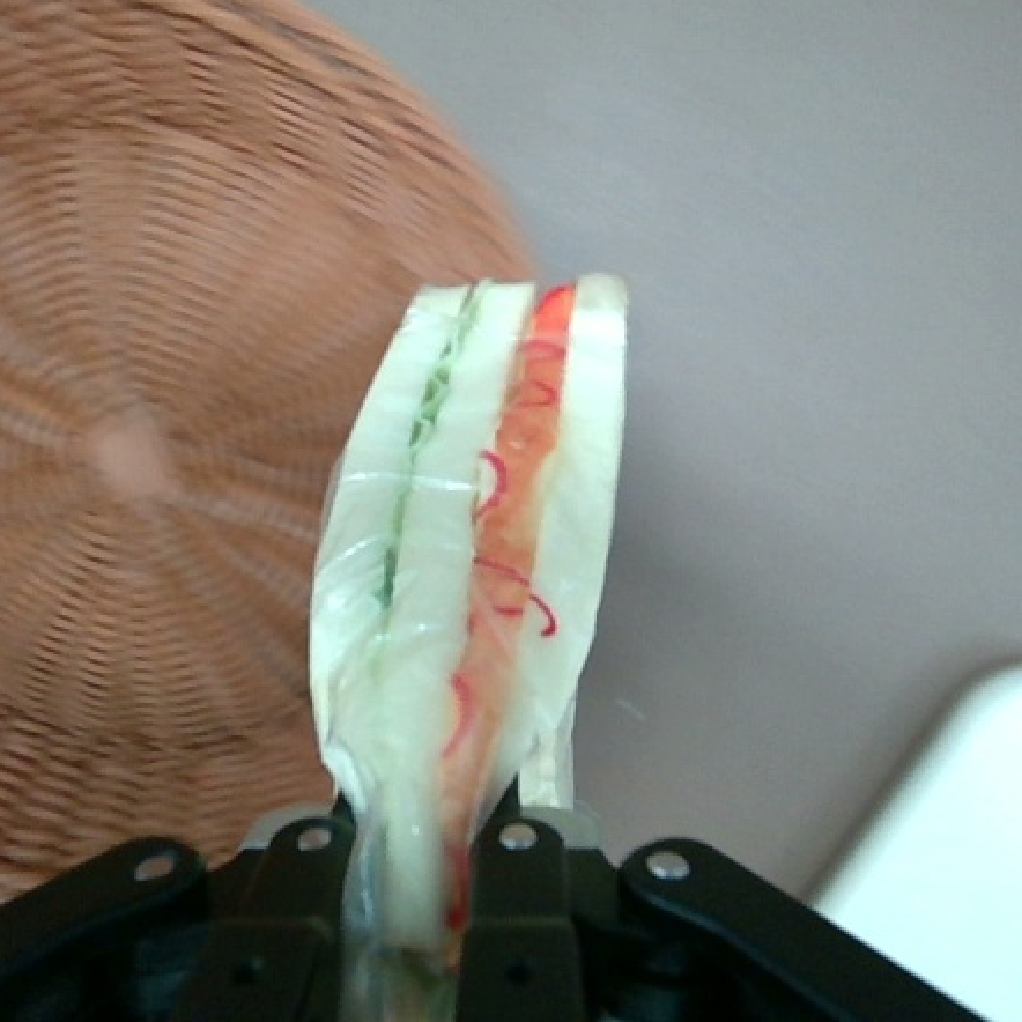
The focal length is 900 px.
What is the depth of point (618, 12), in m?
0.290
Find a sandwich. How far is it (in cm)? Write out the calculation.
Pixel: (468, 583)
Edges: (311, 621), (586, 660)
Apparent span = √((586 - 311)² + (660 - 621)²) = 278 px
Physical span ≈ 4.4 cm
Distance = focal length · physical span / apparent span = 900 · 4.4 / 278 = 14.2 cm
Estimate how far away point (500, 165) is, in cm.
29.9
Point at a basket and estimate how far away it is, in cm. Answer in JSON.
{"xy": [65, 468], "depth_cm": 31.2}
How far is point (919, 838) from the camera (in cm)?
33.1
